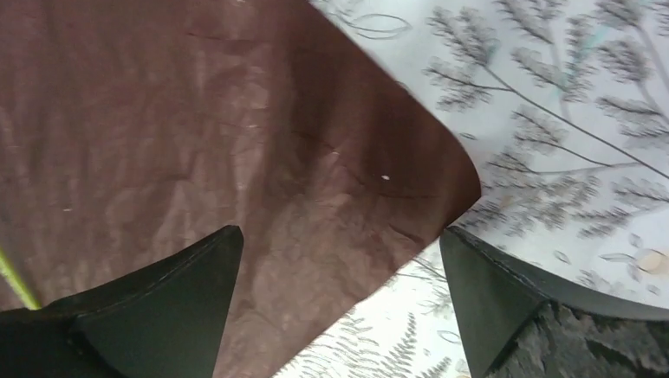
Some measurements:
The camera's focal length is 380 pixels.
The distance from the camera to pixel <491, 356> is 9.9 centimeters.
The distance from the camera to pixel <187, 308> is 9.9 centimeters.
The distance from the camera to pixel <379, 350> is 18.4 centimeters.
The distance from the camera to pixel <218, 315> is 12.3 centimeters.
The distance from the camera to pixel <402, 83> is 13.6 centimeters.
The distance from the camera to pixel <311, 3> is 13.7 centimeters.
